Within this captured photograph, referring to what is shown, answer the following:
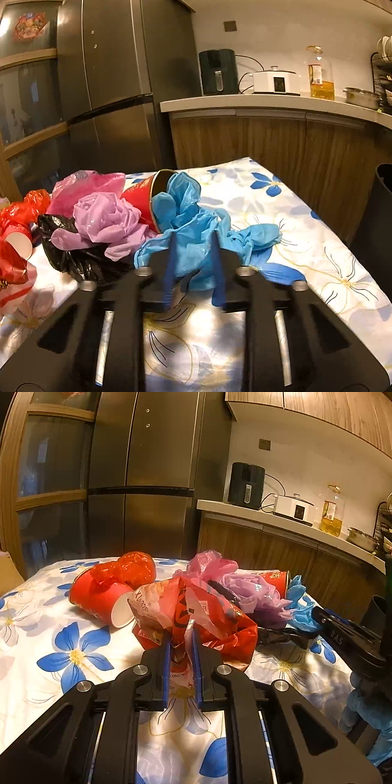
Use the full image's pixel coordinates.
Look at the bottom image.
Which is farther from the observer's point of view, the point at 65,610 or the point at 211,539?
the point at 211,539

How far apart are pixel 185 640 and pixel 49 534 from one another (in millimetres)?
1222

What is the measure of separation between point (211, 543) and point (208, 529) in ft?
0.234

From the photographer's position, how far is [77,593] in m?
0.211

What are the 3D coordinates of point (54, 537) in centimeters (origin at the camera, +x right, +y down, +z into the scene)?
(-88.9, -32.6, 89.8)

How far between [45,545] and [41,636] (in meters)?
1.060

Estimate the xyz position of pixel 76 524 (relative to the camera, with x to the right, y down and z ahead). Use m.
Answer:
(-0.815, -0.444, 1.039)

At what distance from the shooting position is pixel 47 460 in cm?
62.1

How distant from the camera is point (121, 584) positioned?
8.82 inches

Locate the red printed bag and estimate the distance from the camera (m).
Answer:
(192, 621), 0.113 m

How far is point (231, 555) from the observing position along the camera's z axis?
3.089 feet

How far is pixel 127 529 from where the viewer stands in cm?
93.6

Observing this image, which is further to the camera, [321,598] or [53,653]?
[321,598]

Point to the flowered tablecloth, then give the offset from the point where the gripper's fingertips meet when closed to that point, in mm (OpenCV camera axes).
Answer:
(32,648), offset (-177, 36, 15)

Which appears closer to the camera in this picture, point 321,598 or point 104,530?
point 321,598

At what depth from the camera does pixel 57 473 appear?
2.414 feet

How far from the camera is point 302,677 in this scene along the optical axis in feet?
0.630

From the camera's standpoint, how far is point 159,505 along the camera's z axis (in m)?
0.820

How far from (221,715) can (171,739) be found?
5.2 centimetres
